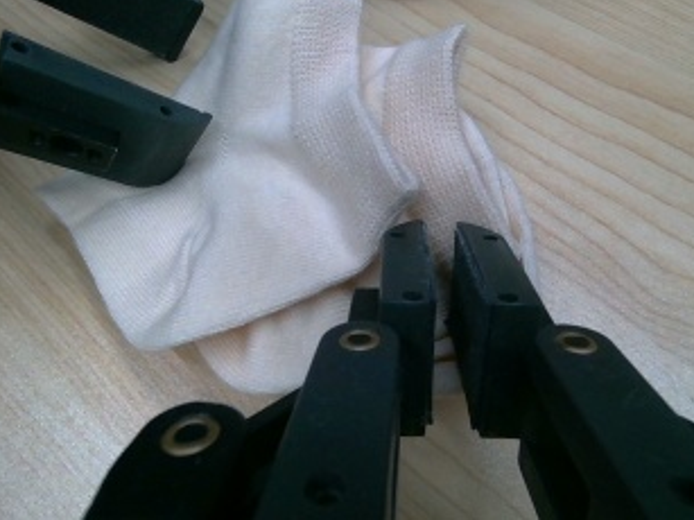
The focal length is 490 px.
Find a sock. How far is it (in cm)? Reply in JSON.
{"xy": [263, 229], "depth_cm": 9.9}
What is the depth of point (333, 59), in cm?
10.7
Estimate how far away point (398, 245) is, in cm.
8.6
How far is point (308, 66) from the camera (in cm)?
11.2
